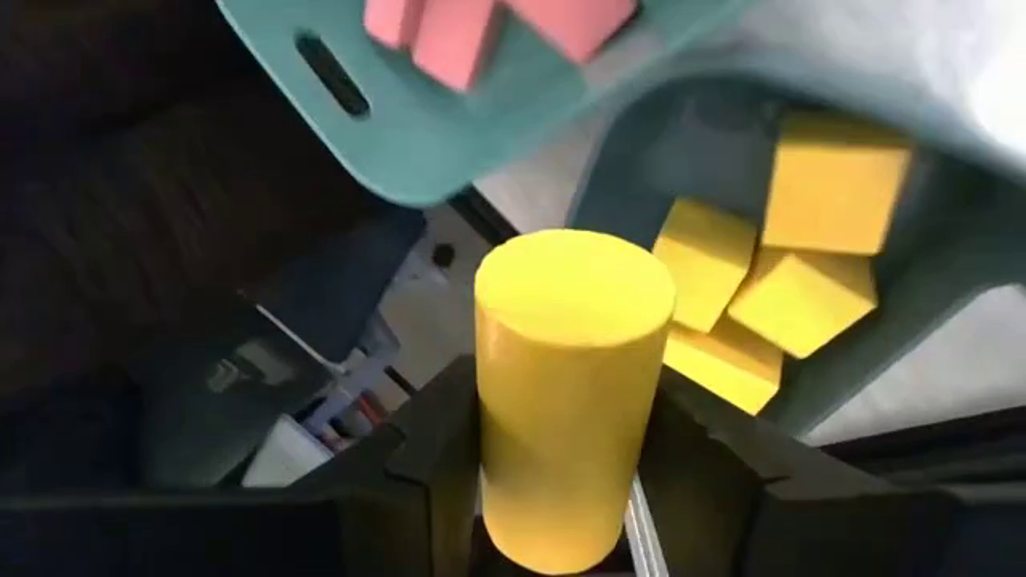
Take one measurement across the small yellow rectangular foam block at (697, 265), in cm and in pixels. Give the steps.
Physical size: about 2.7 cm
Opposite edges: (655, 247), (739, 283)
Size in pixels = sqrt((739 - 655)^2 + (283 - 247)^2) = 91 px
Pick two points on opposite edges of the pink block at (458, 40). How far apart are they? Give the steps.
Physical size: about 2.3 cm
Opposite edges: (421, 29), (490, 49)
Size in pixels = sqrt((490 - 421)^2 + (49 - 29)^2) = 72 px
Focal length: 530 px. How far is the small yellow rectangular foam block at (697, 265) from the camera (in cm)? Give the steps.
Distance from the camera = focal length * physical size / size in pixels = 530 * 2.7 / 91 = 15.7 cm
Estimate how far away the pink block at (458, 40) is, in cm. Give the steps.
Distance from the camera = focal length * physical size / size in pixels = 530 * 2.3 / 72 = 16.9 cm
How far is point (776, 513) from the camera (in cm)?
5.8
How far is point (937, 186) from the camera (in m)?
0.156
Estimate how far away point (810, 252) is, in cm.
15.2
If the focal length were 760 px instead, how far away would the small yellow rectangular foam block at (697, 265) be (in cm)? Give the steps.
Distance from the camera = focal length * physical size / size in pixels = 760 * 2.7 / 91 = 22.5 cm
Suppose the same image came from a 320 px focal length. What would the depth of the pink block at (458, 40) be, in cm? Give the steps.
Distance from the camera = focal length * physical size / size in pixels = 320 * 2.3 / 72 = 10.2 cm
